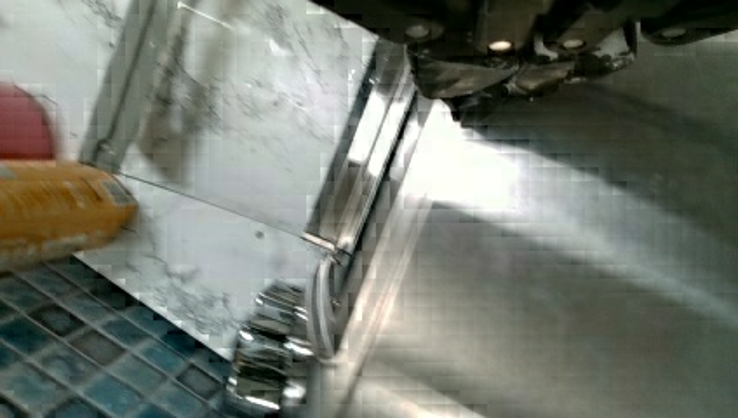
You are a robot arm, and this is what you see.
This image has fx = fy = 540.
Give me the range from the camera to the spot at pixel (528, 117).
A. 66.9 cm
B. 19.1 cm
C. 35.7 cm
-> B. 19.1 cm
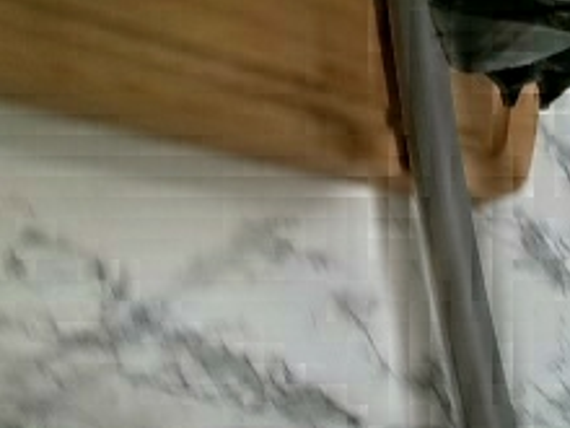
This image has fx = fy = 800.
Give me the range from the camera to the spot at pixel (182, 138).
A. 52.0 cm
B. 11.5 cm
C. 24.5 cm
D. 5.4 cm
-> C. 24.5 cm
